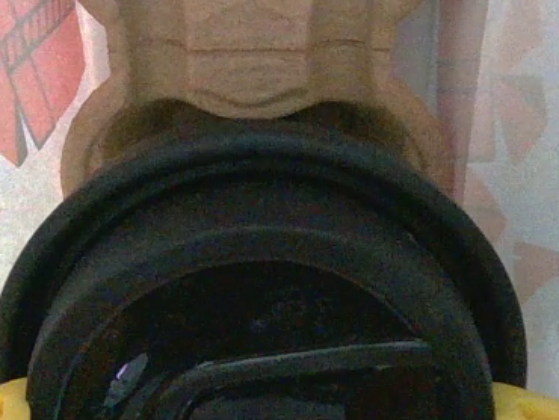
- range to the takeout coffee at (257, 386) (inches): 3.1
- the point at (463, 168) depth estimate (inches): 5.8
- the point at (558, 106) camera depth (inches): 4.2
